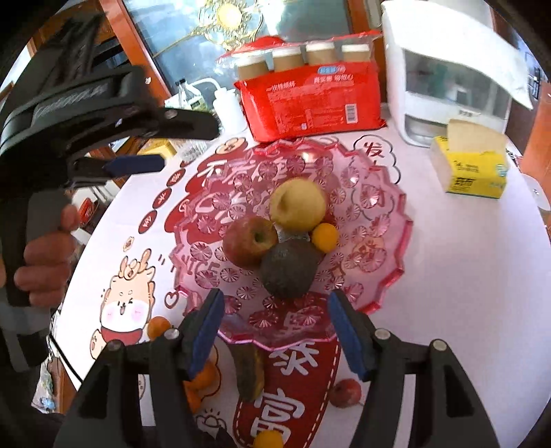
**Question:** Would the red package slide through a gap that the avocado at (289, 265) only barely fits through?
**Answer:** No

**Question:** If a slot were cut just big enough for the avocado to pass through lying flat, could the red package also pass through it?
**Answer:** No

